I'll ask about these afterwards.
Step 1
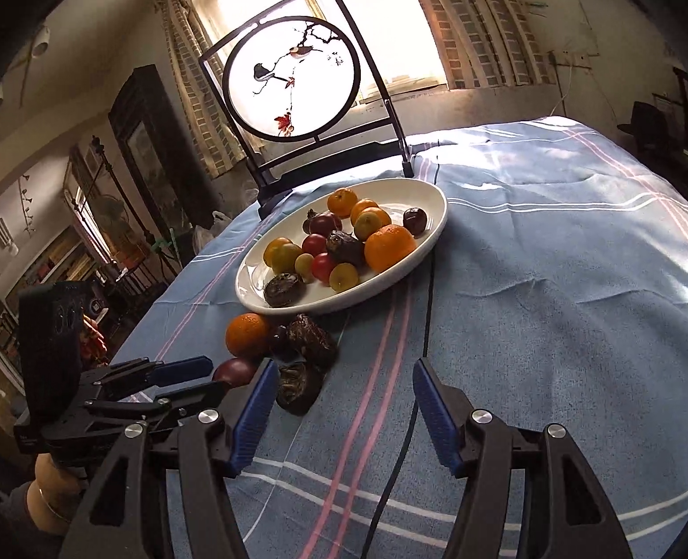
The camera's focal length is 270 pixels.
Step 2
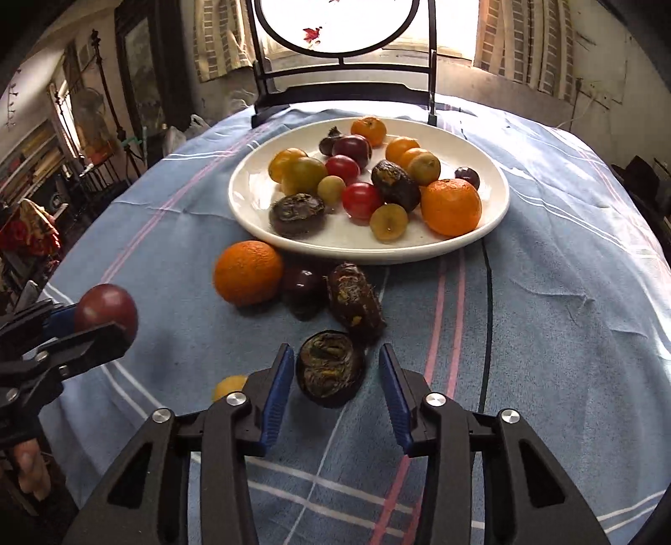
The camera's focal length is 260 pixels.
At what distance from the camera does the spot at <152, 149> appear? 120.6 cm
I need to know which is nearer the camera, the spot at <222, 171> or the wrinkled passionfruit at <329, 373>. the wrinkled passionfruit at <329, 373>
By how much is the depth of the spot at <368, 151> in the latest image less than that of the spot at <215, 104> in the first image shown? 83.9 cm
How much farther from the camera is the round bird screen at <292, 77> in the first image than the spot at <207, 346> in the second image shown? 30.0 cm
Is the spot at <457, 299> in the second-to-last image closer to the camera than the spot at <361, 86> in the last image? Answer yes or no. yes
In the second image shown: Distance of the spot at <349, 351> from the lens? 11.9 cm
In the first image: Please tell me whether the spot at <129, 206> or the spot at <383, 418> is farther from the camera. the spot at <129, 206>
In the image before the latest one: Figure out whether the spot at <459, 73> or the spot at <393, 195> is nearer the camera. the spot at <393, 195>
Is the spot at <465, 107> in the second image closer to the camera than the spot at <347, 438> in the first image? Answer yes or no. no
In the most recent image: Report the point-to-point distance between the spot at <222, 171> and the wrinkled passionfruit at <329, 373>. 28.1 cm
